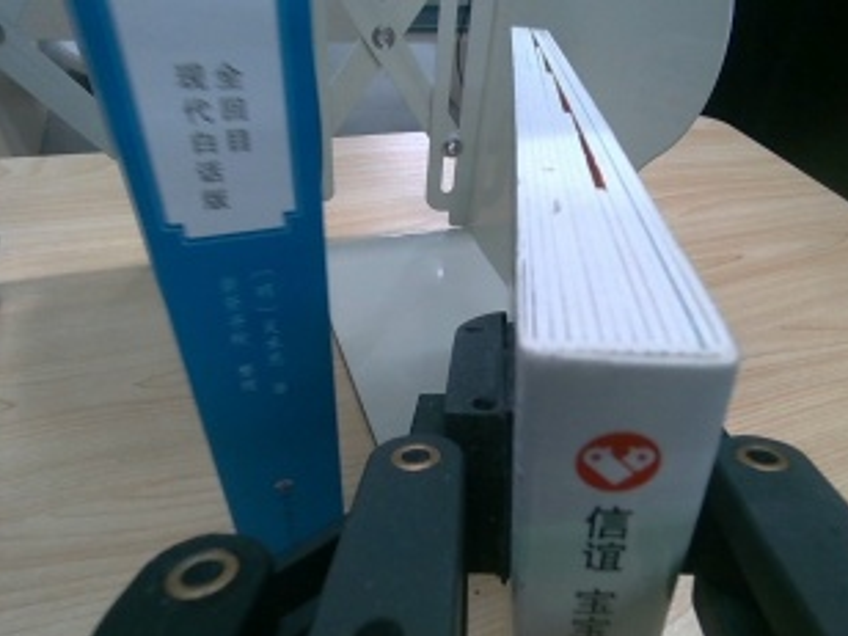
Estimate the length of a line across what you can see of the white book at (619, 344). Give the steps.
Real span: about 2.0 cm
Edge pixels: (518, 344), (733, 344)
Apparent span = 733 - 518 = 215 px
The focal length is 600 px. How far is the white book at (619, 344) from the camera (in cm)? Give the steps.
Depth = focal length * real span / apparent span = 600 * 2.0 / 215 = 5.6 cm
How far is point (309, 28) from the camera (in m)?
0.083
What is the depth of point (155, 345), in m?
0.235
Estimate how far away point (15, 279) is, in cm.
25.0
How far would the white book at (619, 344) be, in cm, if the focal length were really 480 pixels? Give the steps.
Depth = focal length * real span / apparent span = 480 * 2.0 / 215 = 4.5 cm
